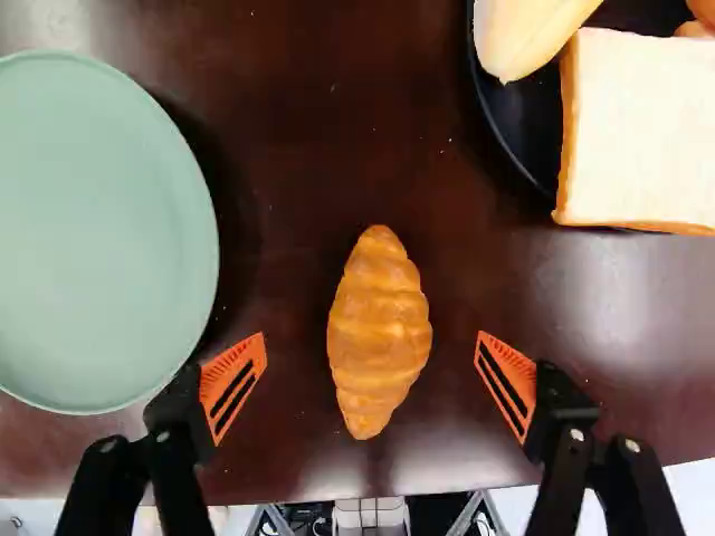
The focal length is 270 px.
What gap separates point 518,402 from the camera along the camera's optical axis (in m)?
0.127

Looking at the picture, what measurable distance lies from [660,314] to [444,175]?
7.48 inches

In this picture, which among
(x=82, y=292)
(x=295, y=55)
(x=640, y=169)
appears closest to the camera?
(x=640, y=169)

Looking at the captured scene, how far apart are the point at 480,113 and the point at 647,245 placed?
0.150 m

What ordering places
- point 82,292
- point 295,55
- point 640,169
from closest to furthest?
point 640,169 → point 295,55 → point 82,292

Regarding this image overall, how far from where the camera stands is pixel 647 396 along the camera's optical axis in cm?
20.0

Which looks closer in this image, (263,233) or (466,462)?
(263,233)

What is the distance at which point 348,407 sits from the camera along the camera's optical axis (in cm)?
17.1

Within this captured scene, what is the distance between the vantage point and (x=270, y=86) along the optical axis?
0.580 feet

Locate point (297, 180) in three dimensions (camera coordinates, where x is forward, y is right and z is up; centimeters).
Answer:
(18.5, -4.9, 6.9)

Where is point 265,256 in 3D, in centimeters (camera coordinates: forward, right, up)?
(19.3, -7.4, 1.7)

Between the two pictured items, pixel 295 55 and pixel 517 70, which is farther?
pixel 295 55

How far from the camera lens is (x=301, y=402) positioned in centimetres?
20.8

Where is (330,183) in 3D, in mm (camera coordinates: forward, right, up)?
(185, -26, 67)

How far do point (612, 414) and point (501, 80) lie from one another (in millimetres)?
252

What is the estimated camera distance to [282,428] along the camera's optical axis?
21.2cm

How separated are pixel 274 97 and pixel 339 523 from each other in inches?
31.41

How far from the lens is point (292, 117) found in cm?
17.9

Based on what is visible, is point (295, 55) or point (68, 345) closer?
point (295, 55)

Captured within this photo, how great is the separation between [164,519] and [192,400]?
0.040m

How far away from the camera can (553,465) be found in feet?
0.306

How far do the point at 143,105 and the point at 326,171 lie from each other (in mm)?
121

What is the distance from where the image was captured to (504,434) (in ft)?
0.682
